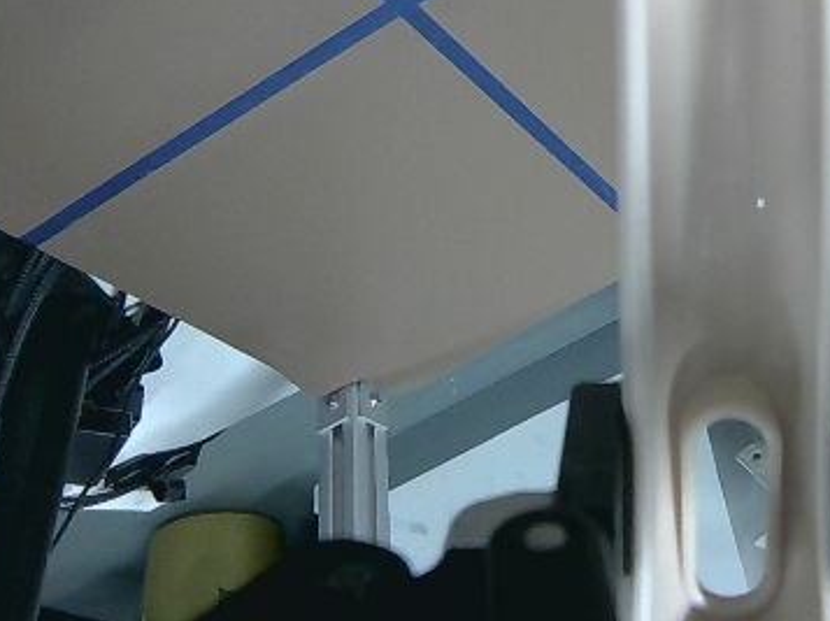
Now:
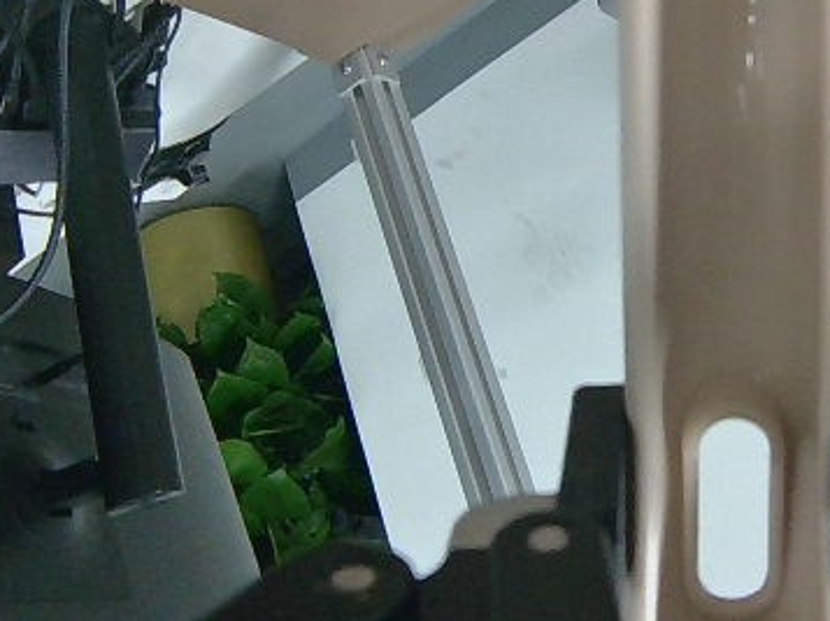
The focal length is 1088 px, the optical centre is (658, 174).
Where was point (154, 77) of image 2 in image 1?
[147, 378]
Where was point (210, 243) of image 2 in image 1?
[227, 550]
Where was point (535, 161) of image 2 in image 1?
hidden
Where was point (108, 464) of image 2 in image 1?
out of view
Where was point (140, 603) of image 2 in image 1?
out of view
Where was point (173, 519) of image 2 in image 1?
out of view
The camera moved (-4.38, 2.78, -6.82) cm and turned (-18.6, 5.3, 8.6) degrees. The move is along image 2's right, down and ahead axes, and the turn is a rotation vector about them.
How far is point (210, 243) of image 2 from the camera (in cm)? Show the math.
Same point in image 1: (227, 550)
Lens distortion: small
Corrected for the turn = (227, 550) rotated by (18.6, -5.3, -8.6) degrees = (173, 256)
Parallax in x = 173 − 210 = -37 px
Pixels from centre = 173 − 658 = -485 px
Depth = (focal length × move right − pixels from centre × move ahead) ÷ parallax = (1088 × (-4.38) − (-485) × (-6.82)) ÷ (-37) = (-4765.44 − 3307.7) ÷ (-37) = -8073.14 ÷ (-37) = 218.2 cm
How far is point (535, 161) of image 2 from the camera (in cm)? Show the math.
Same point in image 1: hidden, so can't triangulate
Depth ≈ 191.2 cm
